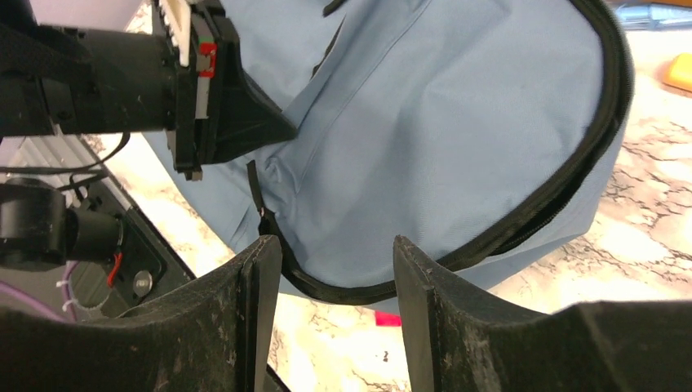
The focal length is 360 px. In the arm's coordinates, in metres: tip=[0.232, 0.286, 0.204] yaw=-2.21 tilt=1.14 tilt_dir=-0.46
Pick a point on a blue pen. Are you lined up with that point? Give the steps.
Blue pen: pixel (642, 16)
Where the gripper would land, going straight down: (388, 257)
Offset right in the image ≈ 0.194 m
Offset up in the image ≈ 0.190 m
Image right, in the arm's axes = (cos(yaw), sin(yaw)) = (cos(-2.21), sin(-2.21)) = (-0.597, -0.803)
Image up, in the arm's axes = (-sin(yaw), cos(yaw)) = (0.803, -0.597)
Move = offset right · image right + offset up · image up = 0.194 · (-0.597, -0.803) + 0.190 · (0.803, -0.597) = (0.037, -0.269) m
New position = tip + move = (0.232, 0.286) + (0.037, -0.269) = (0.269, 0.017) m
Length of the move = √(0.037² + (-0.269)²) = 0.272 m
Lined up (within 0.02 m)? 0.272 ≥ 0.02, so no
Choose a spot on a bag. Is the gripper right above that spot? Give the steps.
Bag: pixel (457, 108)
Where the gripper would land, going straight down: (388, 257)
Offset right in the image ≈ 0.050 m
Offset up in the image ≈ 0.099 m
Image right, in the arm's axes = (cos(yaw), sin(yaw)) = (cos(-2.21), sin(-2.21)) = (-0.597, -0.803)
Image up, in the arm's axes = (-sin(yaw), cos(yaw)) = (0.803, -0.597)
Move = offset right · image right + offset up · image up = 0.050 · (-0.597, -0.803) + 0.099 · (0.803, -0.597) = (0.050, -0.099) m
New position = tip + move = (0.232, 0.286) + (0.050, -0.099) = (0.282, 0.187) m
Length of the move = √(0.050² + (-0.099)²) = 0.111 m
Lined up (within 0.02 m)? 0.111 ≥ 0.02, so no
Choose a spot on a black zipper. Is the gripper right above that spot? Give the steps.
Black zipper: pixel (537, 211)
Where the gripper would land, going straight down: (388, 257)
Offset right in the image ≈ 0.089 m
Offset up in the image ≈ 0.023 m
Image right, in the arm's axes = (cos(yaw), sin(yaw)) = (cos(-2.21), sin(-2.21)) = (-0.597, -0.803)
Image up, in the arm's axes = (-sin(yaw), cos(yaw)) = (0.803, -0.597)
Move = offset right · image right + offset up · image up = 0.089 · (-0.597, -0.803) + 0.023 · (0.803, -0.597) = (-0.035, -0.085) m
New position = tip + move = (0.232, 0.286) + (-0.035, -0.085) = (0.197, 0.201) m
Length of the move = √((-0.035)² + (-0.085)²) = 0.092 m
Lined up (within 0.02 m)? 0.092 ≥ 0.02, so no
